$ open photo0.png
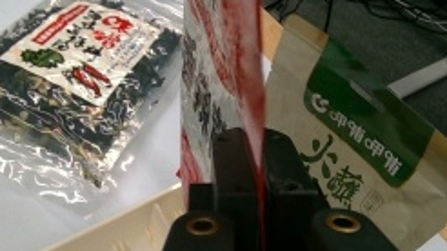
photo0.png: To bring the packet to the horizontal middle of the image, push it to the left.
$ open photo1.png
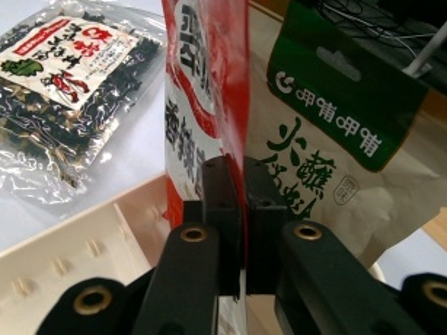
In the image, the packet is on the left.
